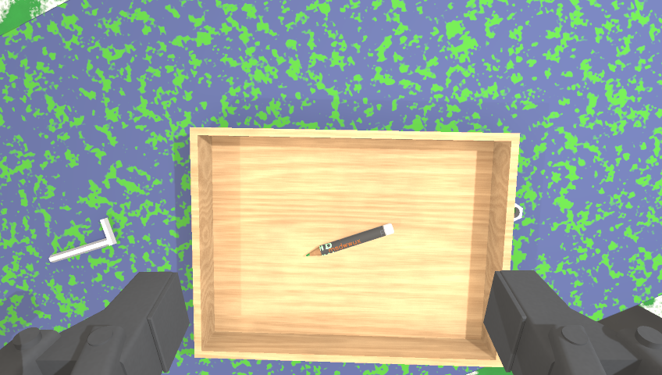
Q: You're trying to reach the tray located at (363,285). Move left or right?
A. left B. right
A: B
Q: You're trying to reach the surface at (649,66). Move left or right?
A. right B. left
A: A
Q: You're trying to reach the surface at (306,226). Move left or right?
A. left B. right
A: A
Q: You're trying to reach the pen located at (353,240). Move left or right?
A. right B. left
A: A
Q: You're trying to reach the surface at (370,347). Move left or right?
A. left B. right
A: B
